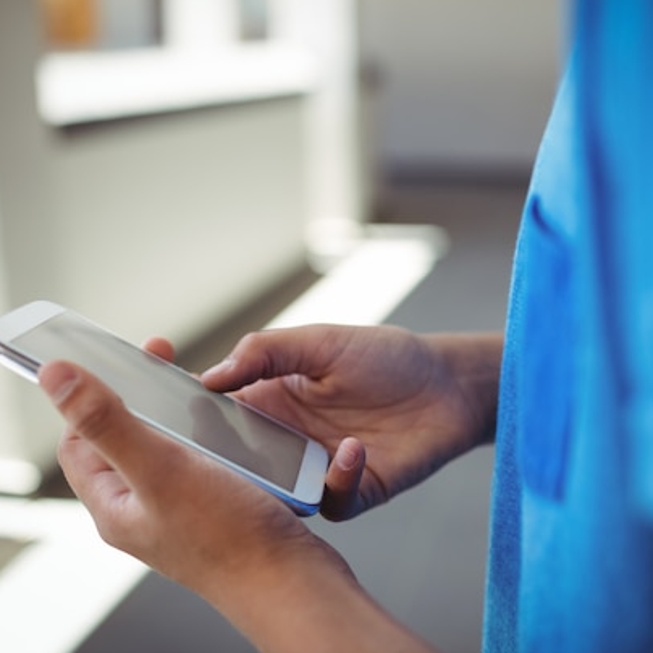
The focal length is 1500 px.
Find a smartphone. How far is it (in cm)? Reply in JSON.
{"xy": [165, 398], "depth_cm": 53.4}
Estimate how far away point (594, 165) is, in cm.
39.0
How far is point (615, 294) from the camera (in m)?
0.391
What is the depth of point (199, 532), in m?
0.475
